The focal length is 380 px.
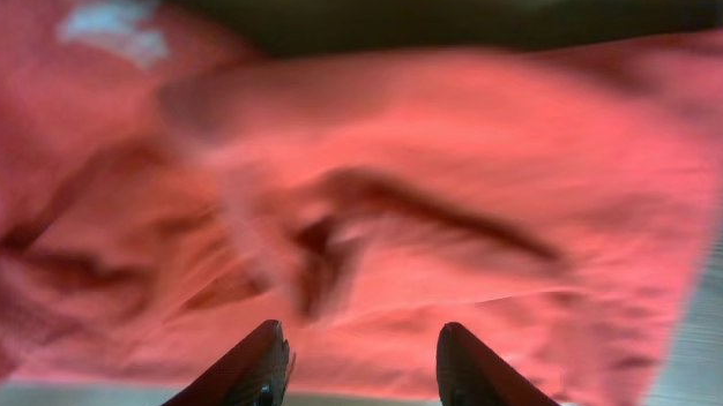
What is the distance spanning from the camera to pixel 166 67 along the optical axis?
0.153m

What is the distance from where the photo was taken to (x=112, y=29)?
5.87 inches

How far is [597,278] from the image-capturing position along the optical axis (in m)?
0.186

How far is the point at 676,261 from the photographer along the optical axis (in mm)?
181

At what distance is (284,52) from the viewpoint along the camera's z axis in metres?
0.160

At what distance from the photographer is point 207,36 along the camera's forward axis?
0.154 meters

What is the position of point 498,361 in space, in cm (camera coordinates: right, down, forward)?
(2.6, 3.0, 7.0)

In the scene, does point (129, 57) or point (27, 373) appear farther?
point (27, 373)

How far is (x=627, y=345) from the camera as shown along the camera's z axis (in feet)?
0.676

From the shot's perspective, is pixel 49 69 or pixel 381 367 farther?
pixel 381 367

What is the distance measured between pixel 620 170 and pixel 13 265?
28.6cm

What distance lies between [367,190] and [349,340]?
0.105 m

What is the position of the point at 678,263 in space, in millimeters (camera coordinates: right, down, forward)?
(155, 30, 181)

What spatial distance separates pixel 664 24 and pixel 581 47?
3.2cm

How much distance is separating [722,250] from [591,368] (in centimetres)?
9.0

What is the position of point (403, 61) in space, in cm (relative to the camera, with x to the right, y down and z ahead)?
(1.6, -5.2, 13.8)

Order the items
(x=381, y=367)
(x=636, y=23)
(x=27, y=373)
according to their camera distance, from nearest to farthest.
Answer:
(x=636, y=23) < (x=381, y=367) < (x=27, y=373)

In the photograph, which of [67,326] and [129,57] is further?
[67,326]

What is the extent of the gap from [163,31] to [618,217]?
21.0 cm

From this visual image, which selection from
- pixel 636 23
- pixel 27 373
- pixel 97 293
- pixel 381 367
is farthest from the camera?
pixel 27 373

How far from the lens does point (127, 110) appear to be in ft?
0.537

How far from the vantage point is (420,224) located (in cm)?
16.5

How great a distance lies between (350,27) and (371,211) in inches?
3.06
